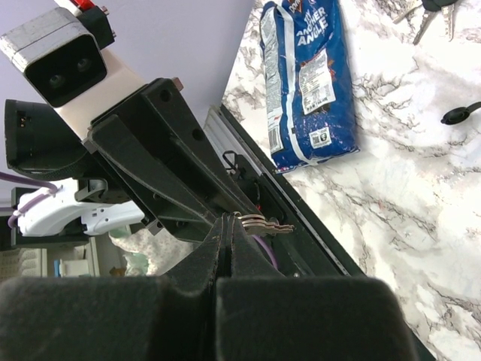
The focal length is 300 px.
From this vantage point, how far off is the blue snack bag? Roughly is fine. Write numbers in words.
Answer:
Seventeen inches.
